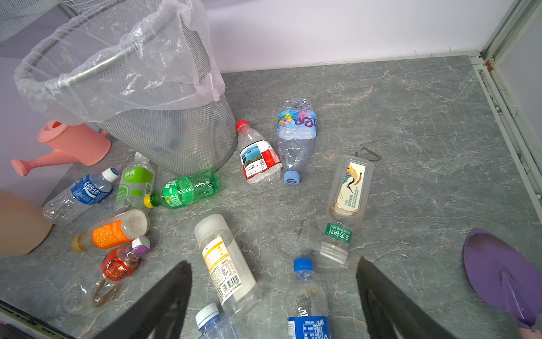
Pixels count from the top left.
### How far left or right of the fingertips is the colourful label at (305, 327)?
right 41 mm

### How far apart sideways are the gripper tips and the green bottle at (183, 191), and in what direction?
left 185 mm

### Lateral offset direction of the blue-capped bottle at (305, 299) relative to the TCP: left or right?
right

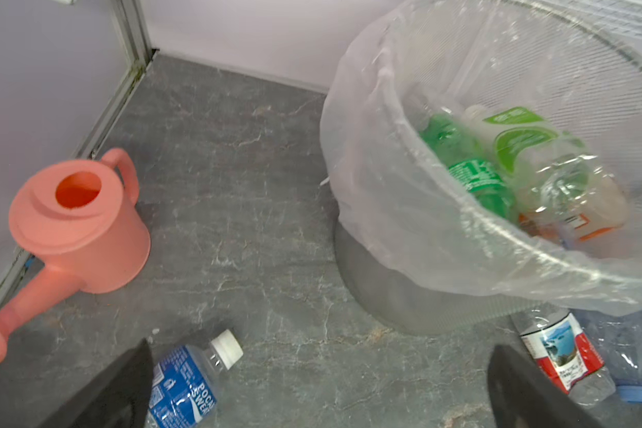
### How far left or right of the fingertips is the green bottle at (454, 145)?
right 128 mm

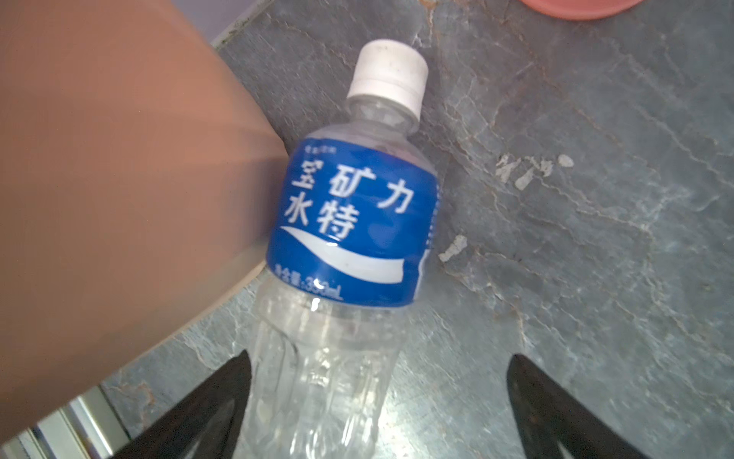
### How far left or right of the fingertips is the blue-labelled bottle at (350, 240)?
left 7 mm

